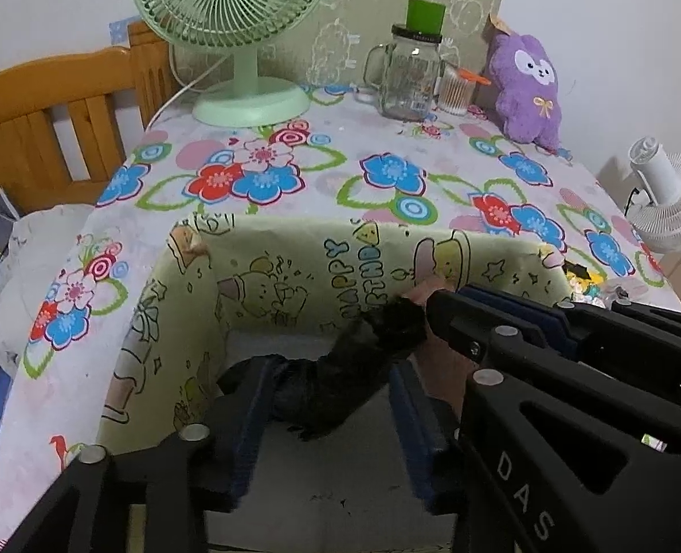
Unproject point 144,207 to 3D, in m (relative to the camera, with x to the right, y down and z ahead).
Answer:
(-0.191, -0.068, 0.302)

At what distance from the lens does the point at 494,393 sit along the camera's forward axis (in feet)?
0.218

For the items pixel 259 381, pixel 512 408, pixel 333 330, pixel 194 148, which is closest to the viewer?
pixel 512 408

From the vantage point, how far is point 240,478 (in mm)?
67

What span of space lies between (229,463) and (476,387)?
2.23 inches

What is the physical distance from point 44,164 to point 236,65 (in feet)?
1.681

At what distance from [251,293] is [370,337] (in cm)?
7.1

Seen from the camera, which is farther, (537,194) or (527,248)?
(537,194)

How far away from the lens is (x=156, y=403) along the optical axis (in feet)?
0.380

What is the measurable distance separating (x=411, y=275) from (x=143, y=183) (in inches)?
12.06

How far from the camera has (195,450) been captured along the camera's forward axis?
67 millimetres

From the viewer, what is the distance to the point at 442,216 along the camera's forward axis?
334 millimetres

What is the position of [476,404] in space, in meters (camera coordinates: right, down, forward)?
(0.029, 0.027, 0.068)

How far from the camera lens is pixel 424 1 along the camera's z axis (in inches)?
13.89

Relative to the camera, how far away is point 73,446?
0.501ft

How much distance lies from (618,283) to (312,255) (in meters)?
0.282

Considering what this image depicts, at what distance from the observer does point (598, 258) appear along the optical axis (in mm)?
329

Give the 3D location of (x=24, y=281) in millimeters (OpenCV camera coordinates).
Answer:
(-399, 6, 312)

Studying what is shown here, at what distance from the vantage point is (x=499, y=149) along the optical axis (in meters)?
0.464

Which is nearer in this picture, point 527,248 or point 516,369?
point 516,369

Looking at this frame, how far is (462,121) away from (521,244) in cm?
43.5

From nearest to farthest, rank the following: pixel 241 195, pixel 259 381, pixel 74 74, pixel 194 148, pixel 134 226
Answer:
pixel 259 381 → pixel 134 226 → pixel 241 195 → pixel 194 148 → pixel 74 74

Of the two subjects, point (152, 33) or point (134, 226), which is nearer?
point (134, 226)
